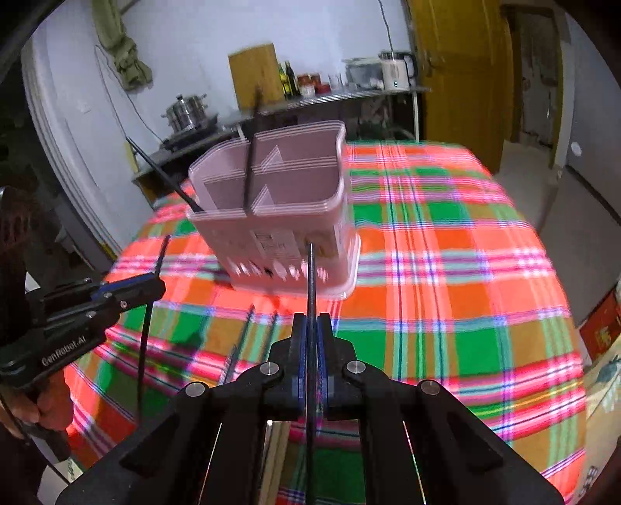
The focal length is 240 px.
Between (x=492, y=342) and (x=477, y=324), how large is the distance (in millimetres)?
24

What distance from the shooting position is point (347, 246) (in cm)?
21.3

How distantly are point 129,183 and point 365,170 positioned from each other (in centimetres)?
141.6

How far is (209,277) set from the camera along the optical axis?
0.294 m

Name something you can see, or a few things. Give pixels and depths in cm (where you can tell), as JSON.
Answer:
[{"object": "black chopstick", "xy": [144, 335]}, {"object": "pink utensil holder", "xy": [272, 218], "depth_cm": 17.5}]

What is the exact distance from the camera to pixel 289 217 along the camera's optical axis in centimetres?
17.2

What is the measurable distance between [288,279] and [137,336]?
0.229 metres

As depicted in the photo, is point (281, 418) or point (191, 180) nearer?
point (281, 418)

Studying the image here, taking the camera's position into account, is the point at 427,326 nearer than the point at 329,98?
Yes

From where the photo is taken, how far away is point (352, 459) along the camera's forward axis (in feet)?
0.427

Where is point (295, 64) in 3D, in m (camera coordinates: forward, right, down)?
(1.174, -0.085, -1.282)

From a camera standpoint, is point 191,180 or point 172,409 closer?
point 172,409

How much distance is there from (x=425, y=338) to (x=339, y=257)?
0.104 m

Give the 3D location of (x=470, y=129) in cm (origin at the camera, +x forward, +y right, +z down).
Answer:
(121.5, 114.3, -92.9)

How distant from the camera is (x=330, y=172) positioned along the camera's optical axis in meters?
0.182

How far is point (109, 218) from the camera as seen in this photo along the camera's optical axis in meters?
0.972

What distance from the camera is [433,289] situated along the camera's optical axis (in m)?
0.211

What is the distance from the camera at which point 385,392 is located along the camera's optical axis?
64mm
